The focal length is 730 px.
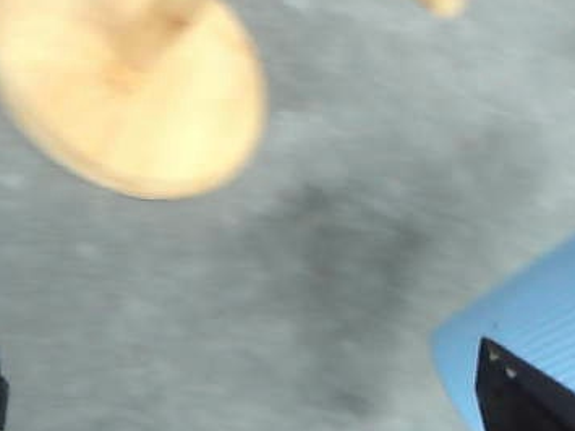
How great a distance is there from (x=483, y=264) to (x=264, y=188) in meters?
0.167

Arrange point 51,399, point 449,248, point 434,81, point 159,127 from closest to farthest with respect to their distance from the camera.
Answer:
point 51,399
point 159,127
point 449,248
point 434,81

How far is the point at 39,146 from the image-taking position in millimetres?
324

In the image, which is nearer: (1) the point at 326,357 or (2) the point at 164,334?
(2) the point at 164,334

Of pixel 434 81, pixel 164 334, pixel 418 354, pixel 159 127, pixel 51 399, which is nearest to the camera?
pixel 51 399

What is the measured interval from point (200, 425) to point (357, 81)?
25.9 centimetres

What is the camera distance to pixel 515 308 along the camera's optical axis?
29.0 cm

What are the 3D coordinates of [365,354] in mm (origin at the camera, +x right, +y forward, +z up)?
(40, 389, -72)

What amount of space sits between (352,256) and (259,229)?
62 mm

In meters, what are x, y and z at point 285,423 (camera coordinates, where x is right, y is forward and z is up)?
(-0.001, 0.343, -0.095)

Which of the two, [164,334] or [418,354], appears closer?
[164,334]

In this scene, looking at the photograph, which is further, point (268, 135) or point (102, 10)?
point (268, 135)

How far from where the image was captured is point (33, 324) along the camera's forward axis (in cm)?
29.1

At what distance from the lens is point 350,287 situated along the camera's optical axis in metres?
0.403

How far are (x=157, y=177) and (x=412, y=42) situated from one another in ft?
0.895

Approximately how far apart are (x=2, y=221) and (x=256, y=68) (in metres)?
0.174

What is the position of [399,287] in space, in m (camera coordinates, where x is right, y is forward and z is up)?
(0.063, 0.426, -0.041)

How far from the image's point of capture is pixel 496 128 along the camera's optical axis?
561 mm

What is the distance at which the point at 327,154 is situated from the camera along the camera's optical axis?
0.438m

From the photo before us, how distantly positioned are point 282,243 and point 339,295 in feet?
0.137

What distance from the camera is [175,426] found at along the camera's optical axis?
1.015ft

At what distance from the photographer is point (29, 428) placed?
275mm

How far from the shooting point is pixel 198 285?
34.5 cm
